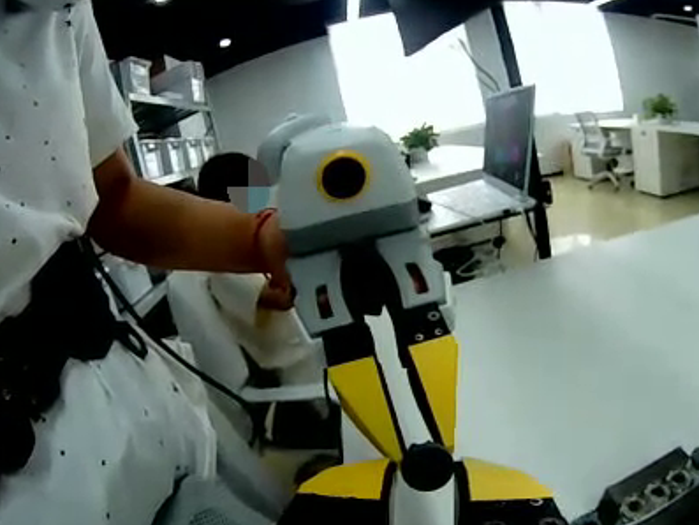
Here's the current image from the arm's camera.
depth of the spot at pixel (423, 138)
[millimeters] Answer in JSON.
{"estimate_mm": 3025}

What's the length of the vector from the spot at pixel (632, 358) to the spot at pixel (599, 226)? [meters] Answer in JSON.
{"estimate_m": 2.770}

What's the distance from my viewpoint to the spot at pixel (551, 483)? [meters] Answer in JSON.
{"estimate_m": 0.254}

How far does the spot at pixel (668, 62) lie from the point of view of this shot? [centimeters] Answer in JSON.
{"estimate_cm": 340.5}

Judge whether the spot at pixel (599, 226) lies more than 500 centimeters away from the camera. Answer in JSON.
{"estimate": false}

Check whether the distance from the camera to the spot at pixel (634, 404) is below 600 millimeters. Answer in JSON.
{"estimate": true}

